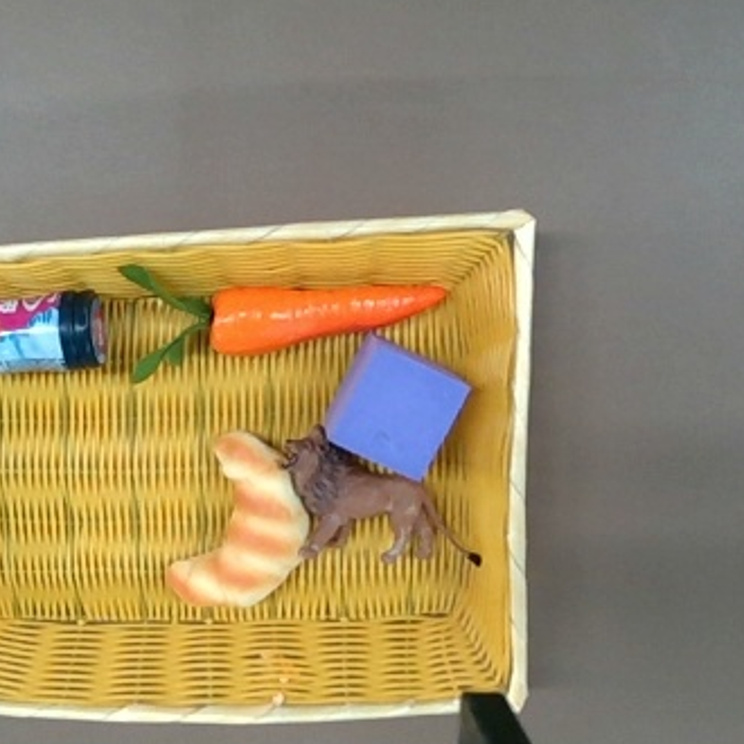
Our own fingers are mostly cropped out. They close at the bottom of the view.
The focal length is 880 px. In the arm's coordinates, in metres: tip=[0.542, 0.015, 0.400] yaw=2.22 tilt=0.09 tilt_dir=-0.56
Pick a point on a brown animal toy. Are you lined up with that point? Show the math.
Brown animal toy: pixel (341, 492)
Going straight down, the gripper lands at: (298, 395)
Error right in the image ≈ 0.027 m
Error up in the image ≈ -0.056 m
Image right, in the arm's axes = (cos(yaw), sin(yaw)) = (cos(2.22), sin(2.22)) = (-0.605, 0.797)
Image up, in the arm's axes = (-sin(yaw), cos(yaw)) = (-0.797, -0.605)
Move = error right × image right + error up × image up = 0.027 × (-0.605, 0.797) + (-0.056) × (-0.797, -0.605) = (0.028, 0.055) m
Goal = tip + move = (0.542, 0.015) + (0.028, 0.055) = (0.570, 0.070) m
Length of the move = √(0.028² + 0.055²) = 0.062 m
Lined up (within 0.02 m)? 0.062 ≥ 0.02, so no
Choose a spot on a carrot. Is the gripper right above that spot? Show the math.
Carrot: pixel (251, 321)
Going straight down, the gripper lands at: (298, 395)
Error right in the image ≈ -0.025 m
Error up in the image ≈ 0.049 m
Image right, in the arm's axes = (cos(yaw), sin(yaw)) = (cos(2.22), sin(2.22)) = (-0.605, 0.797)
Image up, in the arm's axes = (-sin(yaw), cos(yaw)) = (-0.797, -0.605)
Move = error right × image right + error up × image up = -0.025 × (-0.605, 0.797) + 0.049 × (-0.797, -0.605) = (-0.024, -0.050) m
Goal = tip + move = (0.542, 0.015) + (-0.024, -0.050) = (0.518, -0.035) m
Length of the move = √((-0.024)² + (-0.050)²) = 0.055 m
Lined up (within 0.02 m)? 0.055 ≥ 0.02, so no
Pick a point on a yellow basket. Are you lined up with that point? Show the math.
Yellow basket: pixel (41, 497)
Going straight down, the gripper lands at: (298, 395)
Error right in the image ≈ -0.171 m
Error up in the image ≈ -0.068 m
Image right, in the arm's axes = (cos(yaw), sin(yaw)) = (cos(2.22), sin(2.22)) = (-0.605, 0.797)
Image up, in the arm's axes = (-sin(yaw), cos(yaw)) = (-0.797, -0.605)
Move = error right × image right + error up × image up = -0.171 × (-0.605, 0.797) + (-0.068) × (-0.797, -0.605) = (0.158, -0.095) m
Goal = tip + move = (0.542, 0.015) + (0.158, -0.095) = (0.700, -0.080) m
Length of the move = √(0.158² + (-0.095)²) = 0.184 m
Lined up (within 0.02 m)? 0.184 ≥ 0.02, so no
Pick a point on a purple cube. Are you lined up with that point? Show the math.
Purple cube: pixel (395, 406)
Going straight down, the gripper lands at: (298, 395)
Error right in the image ≈ 0.057 m
Error up in the image ≈ 0.002 m
Image right, in the arm's axes = (cos(yaw), sin(yaw)) = (cos(2.22), sin(2.22)) = (-0.605, 0.797)
Image up, in the arm's axes = (-sin(yaw), cos(yaw)) = (-0.797, -0.605)
Move = error right × image right + error up × image up = 0.057 × (-0.605, 0.797) + 0.002 × (-0.797, -0.605) = (-0.036, 0.044) m
Goal = tip + move = (0.542, 0.015) + (-0.036, 0.044) = (0.506, 0.059) m
Length of the move = √((-0.036)² + 0.044²) = 0.057 m
Lined up (within 0.02 m)? 0.057 ≥ 0.02, so no
